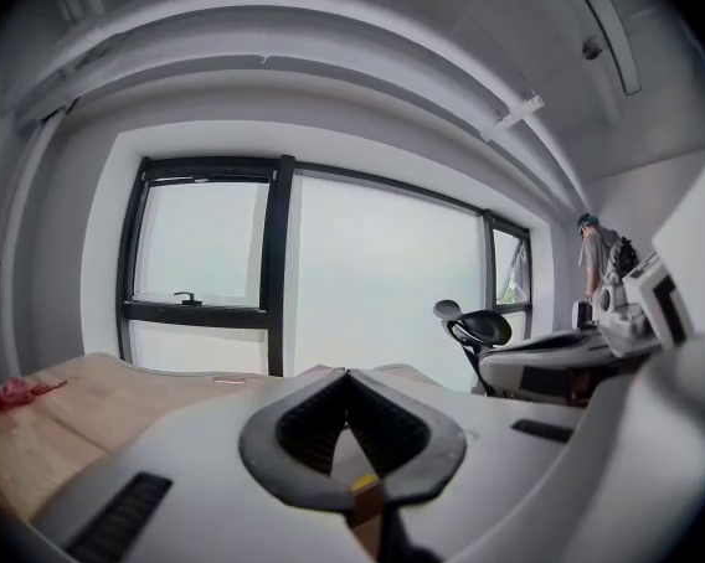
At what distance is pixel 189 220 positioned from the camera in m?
0.805

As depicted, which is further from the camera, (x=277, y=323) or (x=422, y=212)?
(x=422, y=212)

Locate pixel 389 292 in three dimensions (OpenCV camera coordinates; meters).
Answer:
(0.236, 0.068, 1.198)

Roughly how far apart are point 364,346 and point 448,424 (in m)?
1.145

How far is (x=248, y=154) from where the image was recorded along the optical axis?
857 millimetres

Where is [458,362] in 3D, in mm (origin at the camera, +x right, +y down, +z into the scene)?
(899, 687, 1411)

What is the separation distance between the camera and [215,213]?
2.805 feet

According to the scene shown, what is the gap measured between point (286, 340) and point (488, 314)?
939 millimetres

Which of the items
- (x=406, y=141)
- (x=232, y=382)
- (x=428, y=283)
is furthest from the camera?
(x=428, y=283)

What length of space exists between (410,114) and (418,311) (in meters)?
1.249

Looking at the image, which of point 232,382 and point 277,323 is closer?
point 232,382

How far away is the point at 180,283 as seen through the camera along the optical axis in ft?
2.614

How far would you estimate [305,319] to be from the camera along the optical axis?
102.6 cm

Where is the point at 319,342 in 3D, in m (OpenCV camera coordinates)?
(-0.188, 0.358, 1.047)

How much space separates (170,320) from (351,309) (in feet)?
3.367

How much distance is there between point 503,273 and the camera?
5.634 feet

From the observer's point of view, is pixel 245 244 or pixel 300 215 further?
pixel 300 215

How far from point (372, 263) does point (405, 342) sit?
0.585m

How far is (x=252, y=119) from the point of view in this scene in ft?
2.008

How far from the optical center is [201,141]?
66.8 centimetres

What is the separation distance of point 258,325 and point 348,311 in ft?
1.658

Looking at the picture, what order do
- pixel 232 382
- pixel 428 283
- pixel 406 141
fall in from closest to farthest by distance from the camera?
1. pixel 232 382
2. pixel 406 141
3. pixel 428 283

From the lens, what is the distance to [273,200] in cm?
88.8
